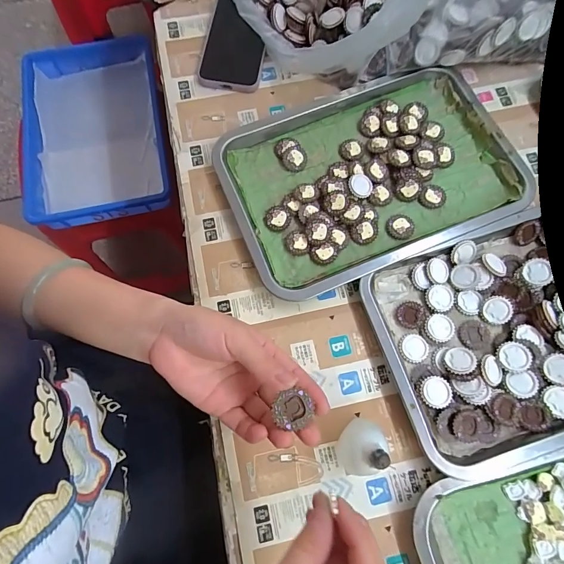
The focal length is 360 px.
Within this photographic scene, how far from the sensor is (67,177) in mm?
671

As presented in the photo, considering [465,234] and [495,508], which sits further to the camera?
[465,234]

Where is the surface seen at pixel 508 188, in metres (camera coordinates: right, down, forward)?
(0.253, -0.105, 0.401)

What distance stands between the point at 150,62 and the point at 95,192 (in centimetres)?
29.5

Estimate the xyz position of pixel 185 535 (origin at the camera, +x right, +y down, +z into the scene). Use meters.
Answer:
(-0.104, 0.273, 0.387)

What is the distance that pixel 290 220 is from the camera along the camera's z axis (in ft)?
1.285

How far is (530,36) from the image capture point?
414mm

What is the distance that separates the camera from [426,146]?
0.410 m

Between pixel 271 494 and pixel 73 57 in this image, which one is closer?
pixel 271 494

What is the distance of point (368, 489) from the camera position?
1.064 feet

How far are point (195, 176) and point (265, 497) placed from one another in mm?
339

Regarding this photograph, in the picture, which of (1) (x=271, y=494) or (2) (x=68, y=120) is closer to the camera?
(1) (x=271, y=494)

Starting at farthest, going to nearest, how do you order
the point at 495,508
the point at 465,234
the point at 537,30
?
the point at 537,30 > the point at 465,234 > the point at 495,508

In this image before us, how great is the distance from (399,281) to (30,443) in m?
0.325

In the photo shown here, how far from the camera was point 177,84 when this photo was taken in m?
0.453

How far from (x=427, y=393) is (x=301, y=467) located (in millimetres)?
134

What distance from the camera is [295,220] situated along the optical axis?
15.62 inches

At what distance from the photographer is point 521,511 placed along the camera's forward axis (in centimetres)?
31.1

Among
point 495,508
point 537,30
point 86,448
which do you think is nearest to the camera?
point 86,448

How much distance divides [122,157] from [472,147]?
0.605 metres

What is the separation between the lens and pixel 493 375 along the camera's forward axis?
332 millimetres

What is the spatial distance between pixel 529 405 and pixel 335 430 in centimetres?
17.8

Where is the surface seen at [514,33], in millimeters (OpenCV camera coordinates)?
(262, -280, 405)
